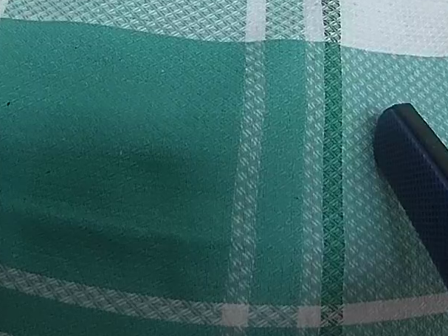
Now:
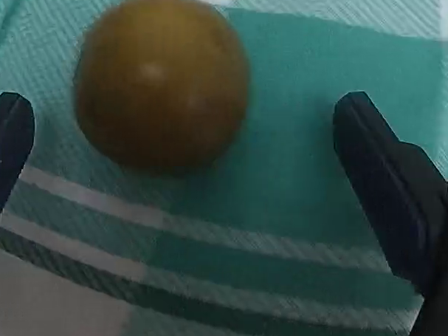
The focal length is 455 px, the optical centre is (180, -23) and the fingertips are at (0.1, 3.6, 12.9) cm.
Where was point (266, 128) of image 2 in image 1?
[23, 149]
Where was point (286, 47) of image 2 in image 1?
[52, 57]
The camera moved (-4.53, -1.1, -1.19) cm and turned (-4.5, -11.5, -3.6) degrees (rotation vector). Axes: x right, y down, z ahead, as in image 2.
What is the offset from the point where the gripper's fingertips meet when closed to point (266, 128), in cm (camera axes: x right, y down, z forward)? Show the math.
In image 1: (23, 149)
Lens distortion: too large to triangulate
Depth by eye ≈ 12.6 cm
Right of the camera ≈ 2.5 cm
Down from the camera ≈ 4.4 cm
From the fingertips = (right, down, depth) − fingertips = (2.5, 4.4, 12.6) − (0.1, 3.6, 12.9) = (2.4, 0.8, -0.3) cm
Is that point where the fingertips would close? maybe
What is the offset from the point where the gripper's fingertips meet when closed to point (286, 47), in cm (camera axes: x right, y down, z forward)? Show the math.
In image 1: (52, 57)
Lens distortion: small
Without the rotation = (52, 57) rotated by (4.5, 11.5, 3.6) degrees = (144, 13)
Parallax in x = 144 − 286 = -142 px
Pixels from centre = 144 − 180 = -36 px
Depth = (focal length × move right − pixels from centre × move ahead) ÷ parallax = (455 × (-4.53) − (-36) × (-1.19)) ÷ (-142) = (-2061.15 − 42.84) ÷ (-142) = -2103.99 ÷ (-142) = 14.8 cm
Right of the camera ≈ 3.6 cm
Down from the camera ≈ 2.4 cm
From the fingertips = (right, down, depth) − fingertips = (3.6, 2.4, 14.8) − (0.1, 3.6, 12.9) = (3.5, -1.2, 1.9) cm
Is that point where the fingertips would close? no
